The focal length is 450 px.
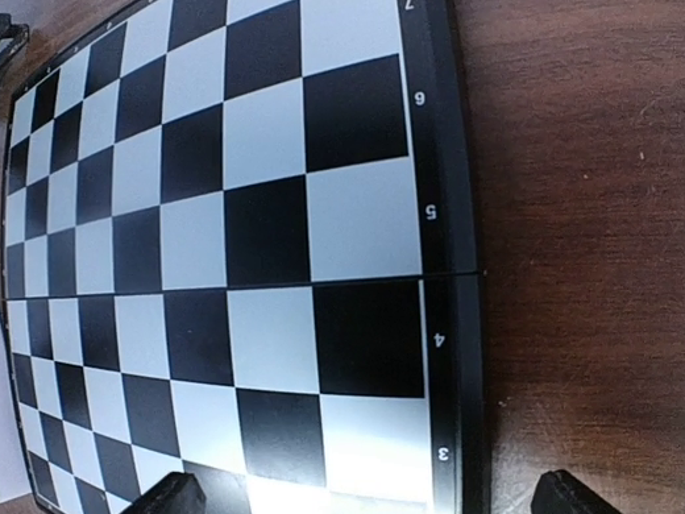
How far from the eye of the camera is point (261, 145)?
0.452 feet

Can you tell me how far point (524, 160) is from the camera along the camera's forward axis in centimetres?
11.7

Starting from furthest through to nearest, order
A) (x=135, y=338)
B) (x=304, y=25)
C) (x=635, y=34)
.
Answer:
(x=135, y=338) > (x=304, y=25) > (x=635, y=34)

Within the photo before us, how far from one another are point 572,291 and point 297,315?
79 mm

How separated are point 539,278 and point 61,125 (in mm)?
232

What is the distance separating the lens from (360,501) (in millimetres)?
121

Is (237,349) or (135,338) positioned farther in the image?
(135,338)

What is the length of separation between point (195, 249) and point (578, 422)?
134 mm

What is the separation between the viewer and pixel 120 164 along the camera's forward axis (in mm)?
171

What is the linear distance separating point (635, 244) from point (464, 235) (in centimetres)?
4.9

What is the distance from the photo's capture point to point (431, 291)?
0.380ft

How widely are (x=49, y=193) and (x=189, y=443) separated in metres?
0.150

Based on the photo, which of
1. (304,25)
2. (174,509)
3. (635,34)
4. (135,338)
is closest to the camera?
(174,509)

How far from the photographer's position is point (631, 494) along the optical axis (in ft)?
0.325

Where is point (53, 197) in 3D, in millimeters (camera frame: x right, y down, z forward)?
(-150, -31, 197)

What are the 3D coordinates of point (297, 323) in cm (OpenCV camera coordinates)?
(-1.3, 2.0, 13.0)

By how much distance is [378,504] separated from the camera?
0.119m

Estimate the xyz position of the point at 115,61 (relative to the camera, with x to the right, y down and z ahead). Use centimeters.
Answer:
(-10.7, -9.1, 17.8)

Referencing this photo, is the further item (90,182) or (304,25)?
(90,182)

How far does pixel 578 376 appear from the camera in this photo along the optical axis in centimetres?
10.9

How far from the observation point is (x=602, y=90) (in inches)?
4.21

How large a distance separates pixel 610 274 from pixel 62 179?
0.770 ft

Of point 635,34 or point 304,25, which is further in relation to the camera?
point 304,25
